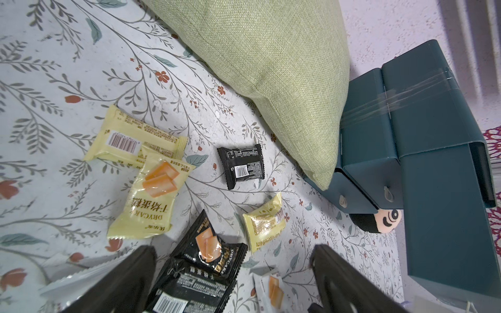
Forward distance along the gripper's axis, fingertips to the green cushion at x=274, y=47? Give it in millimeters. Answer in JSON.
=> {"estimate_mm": 162}
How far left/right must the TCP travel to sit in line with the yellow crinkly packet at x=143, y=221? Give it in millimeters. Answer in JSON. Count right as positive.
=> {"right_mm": -82}
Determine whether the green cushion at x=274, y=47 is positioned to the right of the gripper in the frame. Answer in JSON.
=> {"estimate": true}
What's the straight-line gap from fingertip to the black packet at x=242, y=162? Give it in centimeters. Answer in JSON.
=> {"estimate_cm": 15.4}
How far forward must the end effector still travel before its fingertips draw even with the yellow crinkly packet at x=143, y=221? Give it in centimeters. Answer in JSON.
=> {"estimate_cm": 4.9}
